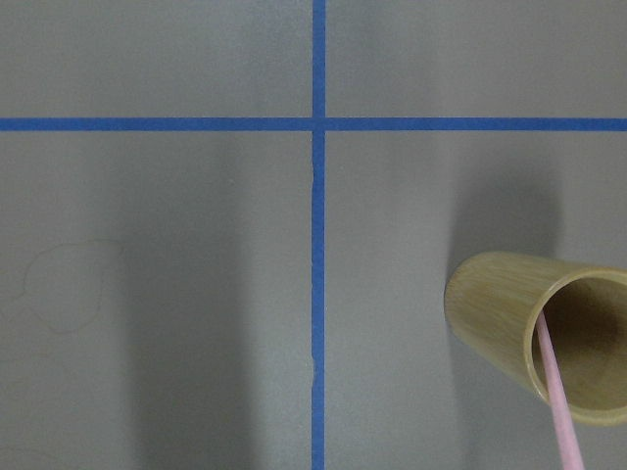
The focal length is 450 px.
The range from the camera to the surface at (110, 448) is 0.35 metres.
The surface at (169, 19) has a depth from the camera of 0.34 metres.
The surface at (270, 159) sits 0.35 metres from the camera.
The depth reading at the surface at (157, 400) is 0.35 metres.
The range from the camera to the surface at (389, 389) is 0.36 metres.
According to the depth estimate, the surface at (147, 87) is 0.35 metres from the camera.
